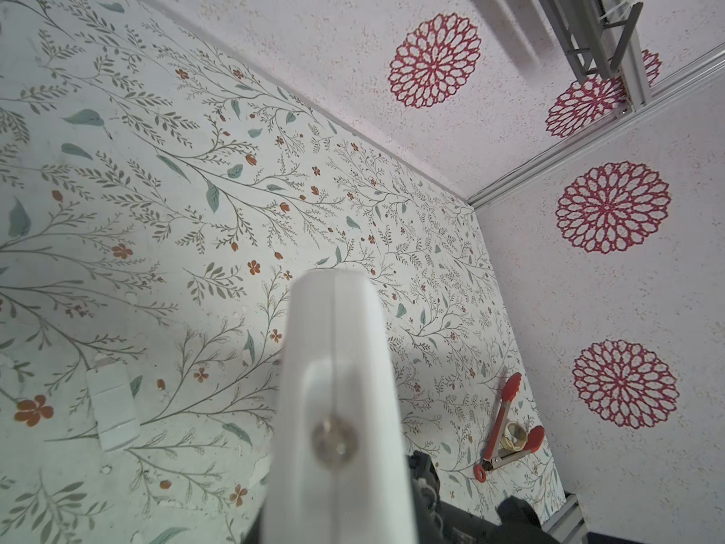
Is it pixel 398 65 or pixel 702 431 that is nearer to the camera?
pixel 398 65

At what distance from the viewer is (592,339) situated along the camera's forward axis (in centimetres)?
74.7

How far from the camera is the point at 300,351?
6.9cm

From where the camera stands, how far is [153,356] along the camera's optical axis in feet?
0.84

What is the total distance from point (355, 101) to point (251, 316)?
48.4 centimetres

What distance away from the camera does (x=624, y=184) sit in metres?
0.75

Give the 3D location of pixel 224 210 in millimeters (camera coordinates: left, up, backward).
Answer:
(165, 68, -353)

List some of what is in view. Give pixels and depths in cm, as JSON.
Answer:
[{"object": "white panel", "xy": [112, 409], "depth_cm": 22.4}]

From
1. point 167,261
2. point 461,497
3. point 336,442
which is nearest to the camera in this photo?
point 336,442

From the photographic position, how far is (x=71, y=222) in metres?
0.24

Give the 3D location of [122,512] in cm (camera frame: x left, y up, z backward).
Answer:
(17.3, -16.2, -21.0)

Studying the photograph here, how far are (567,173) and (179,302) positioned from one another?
94.1 cm

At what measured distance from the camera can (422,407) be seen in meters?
0.47

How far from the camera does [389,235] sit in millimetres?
575

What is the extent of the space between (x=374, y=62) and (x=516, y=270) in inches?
25.10

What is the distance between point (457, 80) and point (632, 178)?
0.47m

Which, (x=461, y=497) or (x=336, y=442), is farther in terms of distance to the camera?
(x=461, y=497)

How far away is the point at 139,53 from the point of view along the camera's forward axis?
34.6 centimetres
